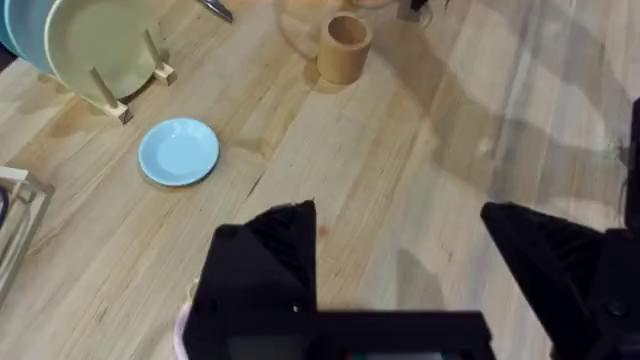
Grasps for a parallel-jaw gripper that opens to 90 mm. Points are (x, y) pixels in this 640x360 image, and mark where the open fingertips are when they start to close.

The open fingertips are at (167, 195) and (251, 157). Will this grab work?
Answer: No

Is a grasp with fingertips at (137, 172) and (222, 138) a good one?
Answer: Yes

